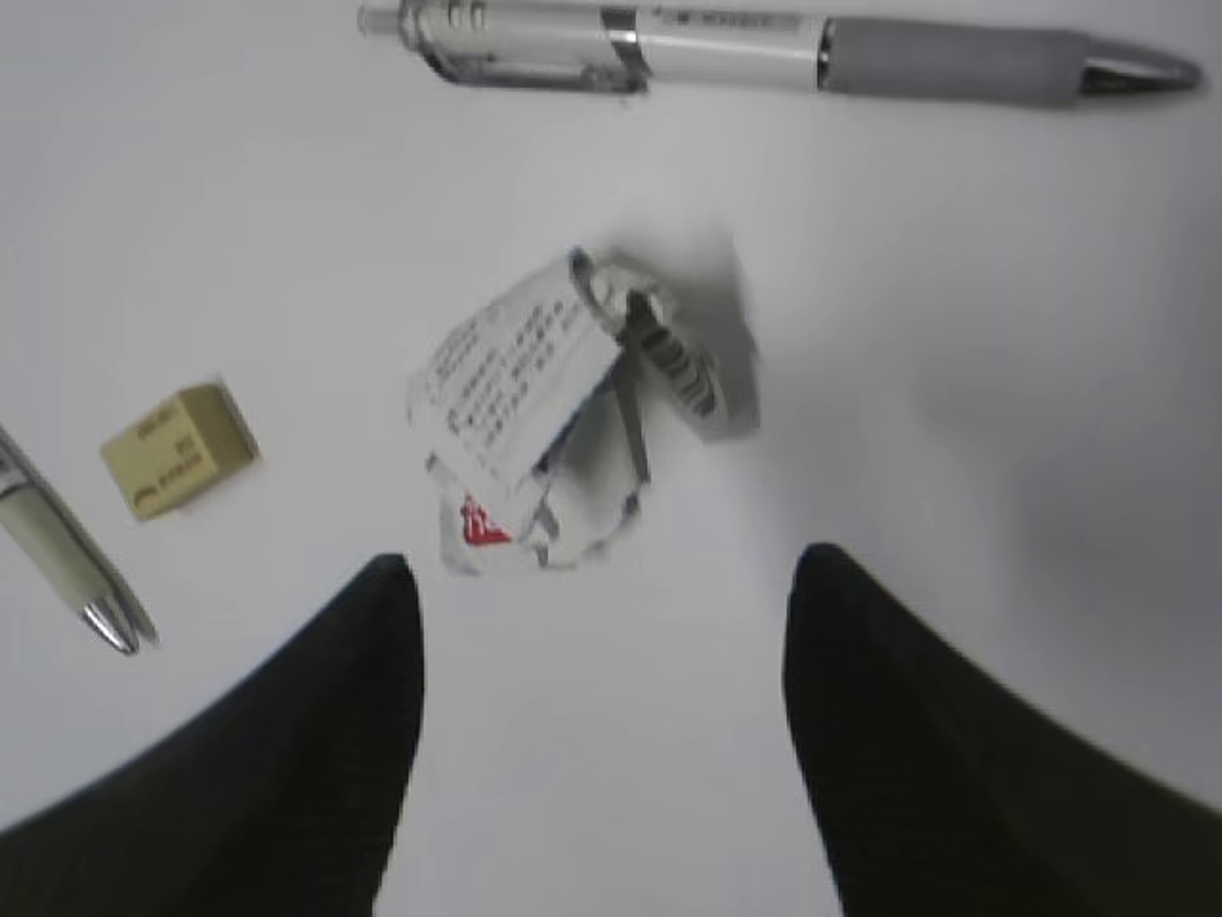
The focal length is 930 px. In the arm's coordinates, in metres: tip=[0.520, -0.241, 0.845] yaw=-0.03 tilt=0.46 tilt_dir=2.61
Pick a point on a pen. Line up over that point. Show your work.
Pen: pixel (31, 520)
Spot straight below the gripper: (736, 488)
Gap right in the image ≈ -0.186 m
Gap up in the image ≈ -0.027 m
Image right, in the arm's axes = (cos(yaw), sin(yaw)) = (cos(-0.03), sin(-0.03)) = (1.000, -0.030)
Image up, in the arm's axes = (-sin(yaw), cos(yaw)) = (0.030, 1.000)
Move = gap right × image right + gap up × image up = -0.186 × (1.000, -0.030) + (-0.027) × (0.030, 1.000) = (-0.187, -0.021) m
Goal = tip + move = (0.520, -0.241) + (-0.187, -0.021) = (0.333, -0.262) m
Distance to move = √((-0.187)² + (-0.021)²) = 0.188 m
Lined up before the move (within 0.02 m)? 0.188 ≥ 0.02, so no
